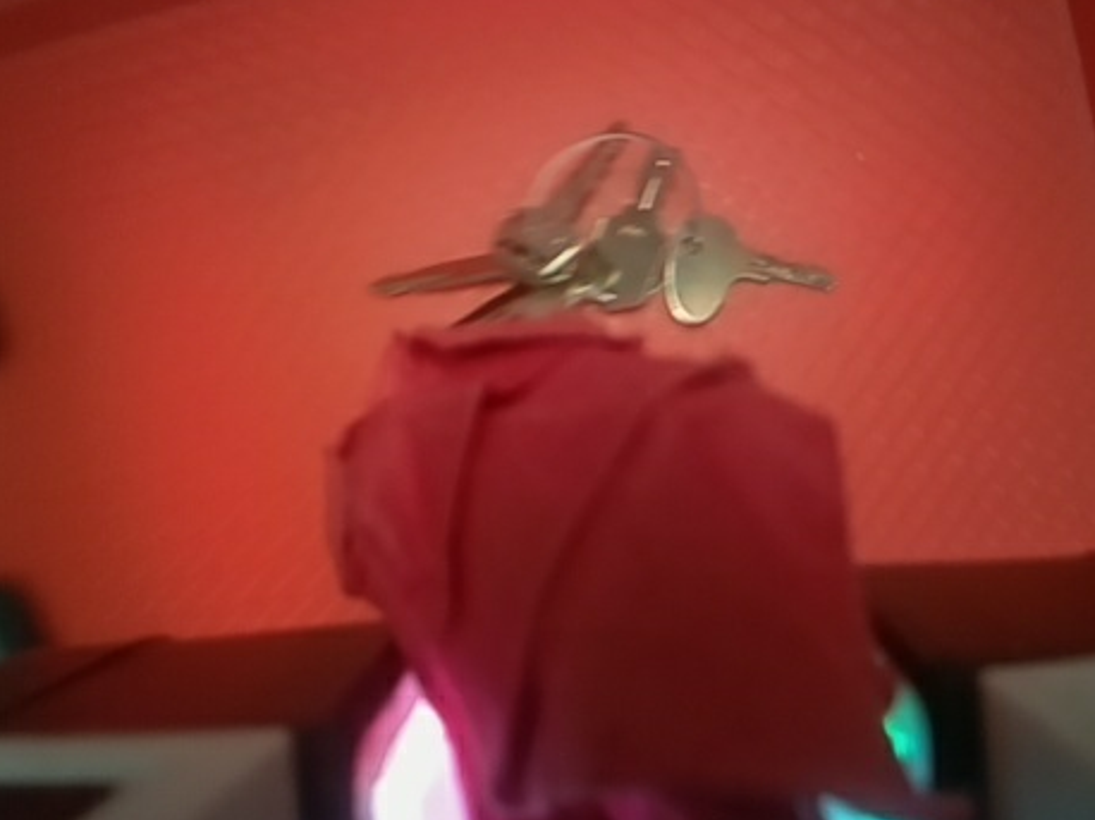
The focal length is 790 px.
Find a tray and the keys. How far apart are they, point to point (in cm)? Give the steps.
Tray: at (197, 103), depth: about 23.4 cm
Keys: at (615, 259), depth: about 23.8 cm
Offset across the image: about 13.7 cm
Depth offset = 23.8 - 23.4 = 0.4 cm
Distance = sqrt(offset across the image^2 + depth offset^2) = sqrt(13.7^2 + 0.4^2) = 13.7 cm
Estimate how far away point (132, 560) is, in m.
0.245
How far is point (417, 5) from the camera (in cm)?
23.4
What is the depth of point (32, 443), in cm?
24.2
